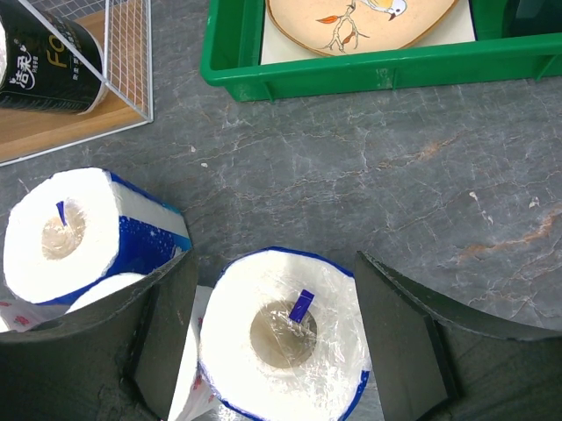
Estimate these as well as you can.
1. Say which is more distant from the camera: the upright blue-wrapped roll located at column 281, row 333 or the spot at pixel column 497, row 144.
the spot at pixel column 497, row 144
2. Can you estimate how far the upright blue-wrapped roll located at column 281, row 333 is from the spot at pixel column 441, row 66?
about 10.5 in
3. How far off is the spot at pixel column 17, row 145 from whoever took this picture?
about 16.9 in
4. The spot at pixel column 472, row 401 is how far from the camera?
about 2.5 in
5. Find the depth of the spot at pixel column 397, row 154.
about 13.0 in
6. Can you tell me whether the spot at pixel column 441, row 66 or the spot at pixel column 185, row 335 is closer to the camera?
the spot at pixel column 185, row 335
